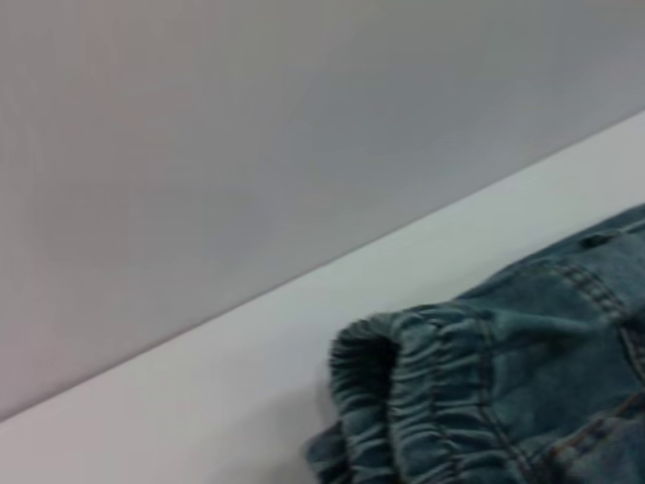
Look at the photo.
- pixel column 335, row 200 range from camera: 32.9cm.
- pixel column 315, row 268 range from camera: 34.1cm.
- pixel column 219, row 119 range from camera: 26.6cm.
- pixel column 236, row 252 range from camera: 31.8cm.
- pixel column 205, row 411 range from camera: 28.2cm.
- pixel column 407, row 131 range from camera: 32.6cm.
